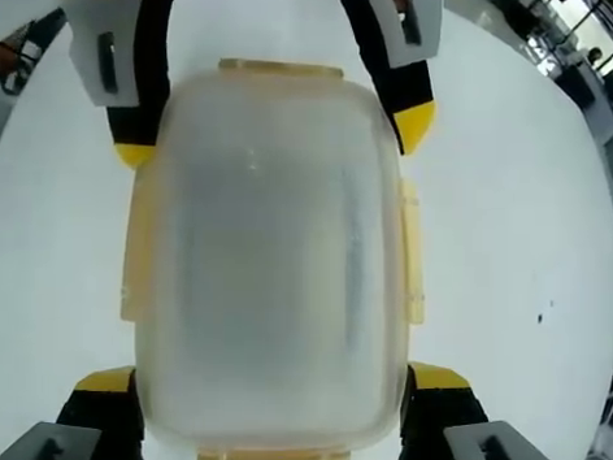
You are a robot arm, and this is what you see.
(1) How far would I have to move to get from the spot at 461,291 to the container at pixel 270,256 in a straight line?
Options: 16.5 centimetres | 8.0 centimetres | 3.8 centimetres | 34.2 centimetres
Solution: 16.5 centimetres
(2) Distance of the container at pixel 270,256 from the lens?
Options: 11.9 centimetres | 18.4 centimetres | 28.6 centimetres | 7.7 centimetres
Solution: 11.9 centimetres
(3) how far apart the spot at 78,360 and the spot at 481,165
Options: 19.4 centimetres | 38.0 centimetres
Solution: 38.0 centimetres
(4) Would you say the spot at 481,165 or the spot at 431,389 is farther from the camera?
Options: the spot at 481,165 | the spot at 431,389
Solution: the spot at 481,165
(5) Between the spot at 77,199 and the spot at 431,389, how far is it?
Options: 14.9 centimetres | 23.8 centimetres
Solution: 23.8 centimetres
(6) how much farther is the spot at 461,291 compared to the spot at 303,156
Options: 6.4 centimetres | 13.1 centimetres
Solution: 6.4 centimetres
(7) Which is farther out, the spot at 217,96 or the spot at 77,199?
Options: the spot at 77,199 | the spot at 217,96
Solution: the spot at 77,199
